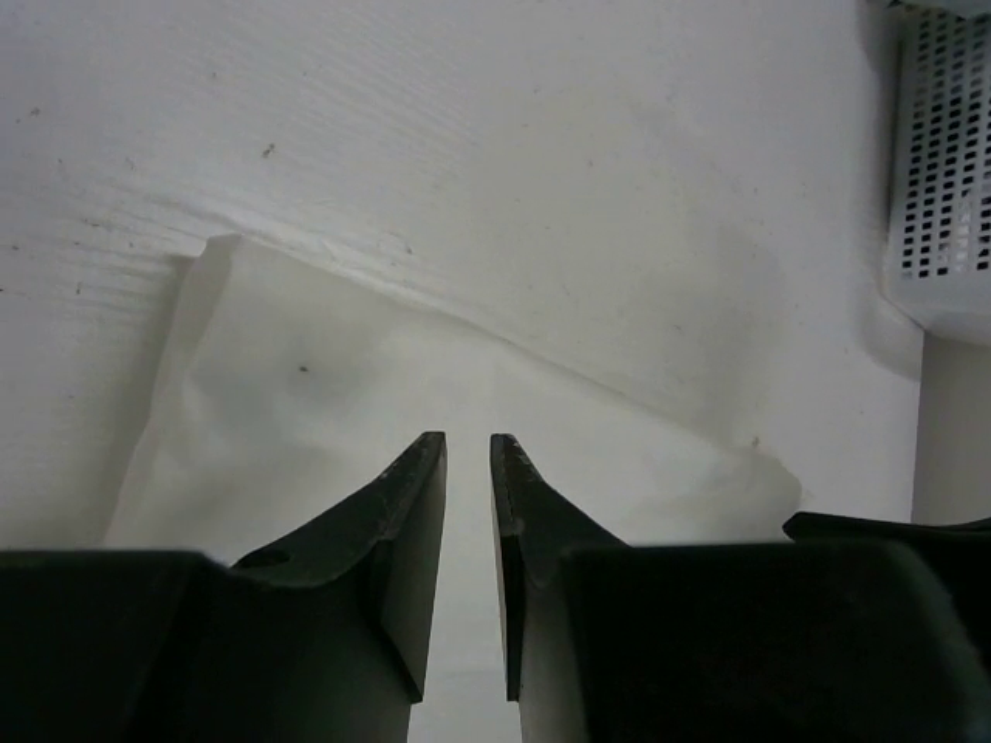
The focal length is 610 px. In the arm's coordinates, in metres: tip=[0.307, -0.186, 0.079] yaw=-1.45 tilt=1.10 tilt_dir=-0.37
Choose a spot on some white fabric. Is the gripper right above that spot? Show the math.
White fabric: at (301, 378)
Spot straight below the gripper: (341, 435)
Gap right in the picture ≈ -0.015 m
Gap up in the picture ≈ 0.018 m
Picture right, in the arm's axes = (cos(yaw), sin(yaw)) = (cos(-1.45), sin(-1.45)) = (0.121, -0.993)
Picture up, in the arm's axes = (-sin(yaw), cos(yaw)) = (0.993, 0.121)
Move = gap right × picture right + gap up × picture up = -0.015 × (0.121, -0.993) + 0.018 × (0.993, 0.121) = (0.016, 0.017) m
Goal = tip + move = (0.307, -0.186) + (0.016, 0.017) = (0.323, -0.169) m
Length of the move = √(0.016² + 0.017²) = 0.023 m
Lined up (within 0.02 m)? 0.023 ≥ 0.02, so no
